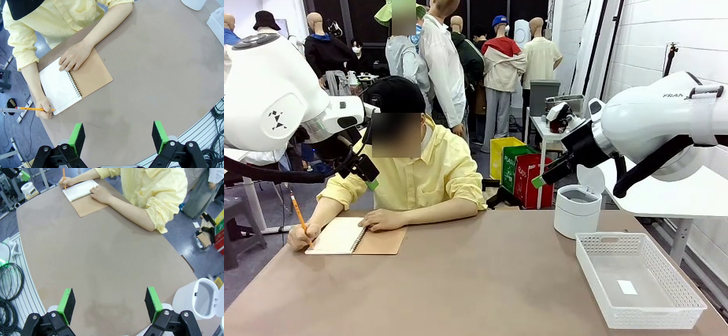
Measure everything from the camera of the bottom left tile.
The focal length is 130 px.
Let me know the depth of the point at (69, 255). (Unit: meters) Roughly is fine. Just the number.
0.50

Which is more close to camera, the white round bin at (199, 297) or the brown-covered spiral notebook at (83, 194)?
white round bin

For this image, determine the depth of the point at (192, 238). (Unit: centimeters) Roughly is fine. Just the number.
174

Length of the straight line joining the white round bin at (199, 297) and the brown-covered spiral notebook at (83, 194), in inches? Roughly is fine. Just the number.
30

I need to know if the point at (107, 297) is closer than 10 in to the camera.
no

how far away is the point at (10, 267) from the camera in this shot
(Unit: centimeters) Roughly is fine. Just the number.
59

